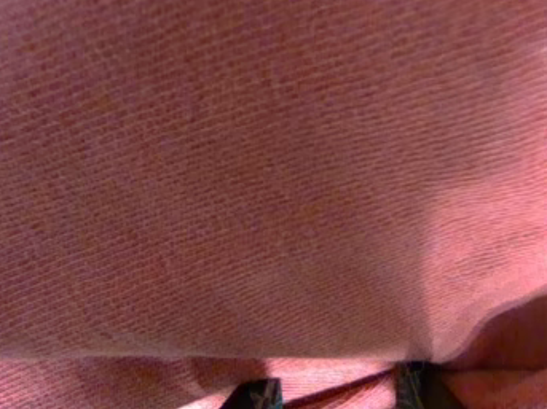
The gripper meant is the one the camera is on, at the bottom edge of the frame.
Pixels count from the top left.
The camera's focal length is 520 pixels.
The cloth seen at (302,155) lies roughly 50 mm from the fingertips.
